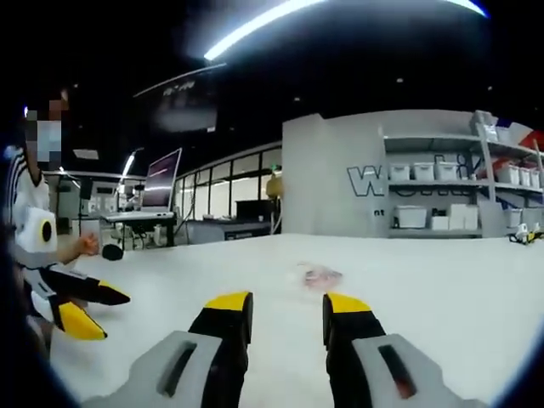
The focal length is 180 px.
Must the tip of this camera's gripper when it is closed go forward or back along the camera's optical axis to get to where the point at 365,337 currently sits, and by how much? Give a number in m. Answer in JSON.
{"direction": "back", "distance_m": 0.073}

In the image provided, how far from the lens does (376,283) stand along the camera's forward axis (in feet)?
0.995

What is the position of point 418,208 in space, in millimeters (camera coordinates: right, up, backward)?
(1696, 36, -1760)

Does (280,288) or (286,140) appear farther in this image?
(286,140)

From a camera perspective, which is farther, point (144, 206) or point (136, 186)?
point (136, 186)

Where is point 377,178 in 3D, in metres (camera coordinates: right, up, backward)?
(1.439, 0.489, -2.394)

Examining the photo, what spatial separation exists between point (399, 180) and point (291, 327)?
88.45 inches

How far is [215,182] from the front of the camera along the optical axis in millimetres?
4869

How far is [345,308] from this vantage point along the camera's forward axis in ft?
0.263

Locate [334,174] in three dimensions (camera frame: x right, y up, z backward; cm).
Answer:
(83.2, 58.2, -271.4)

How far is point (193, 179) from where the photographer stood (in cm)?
513.0

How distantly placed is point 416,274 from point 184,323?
0.455 metres

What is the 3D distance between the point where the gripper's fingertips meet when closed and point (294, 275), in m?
0.273

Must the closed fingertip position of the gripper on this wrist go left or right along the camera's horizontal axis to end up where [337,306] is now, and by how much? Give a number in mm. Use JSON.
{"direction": "right", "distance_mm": 19}

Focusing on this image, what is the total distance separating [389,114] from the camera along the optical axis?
2241mm

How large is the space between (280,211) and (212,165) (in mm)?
3171

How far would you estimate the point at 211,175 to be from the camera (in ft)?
16.273

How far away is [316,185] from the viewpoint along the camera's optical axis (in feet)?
9.176

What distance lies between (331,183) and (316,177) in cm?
24.9

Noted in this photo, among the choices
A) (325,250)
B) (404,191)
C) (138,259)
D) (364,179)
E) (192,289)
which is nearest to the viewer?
(192,289)

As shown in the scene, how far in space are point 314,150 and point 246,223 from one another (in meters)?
1.584

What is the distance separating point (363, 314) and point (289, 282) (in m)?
0.283

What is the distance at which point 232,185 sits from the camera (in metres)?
4.565

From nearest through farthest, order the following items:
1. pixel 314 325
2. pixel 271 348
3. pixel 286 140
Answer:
pixel 271 348 < pixel 314 325 < pixel 286 140

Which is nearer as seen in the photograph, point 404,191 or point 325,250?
point 325,250

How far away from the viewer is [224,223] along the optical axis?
234.8 centimetres

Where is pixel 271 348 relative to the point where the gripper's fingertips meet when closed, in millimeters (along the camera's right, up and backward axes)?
(-22, -85, -18)
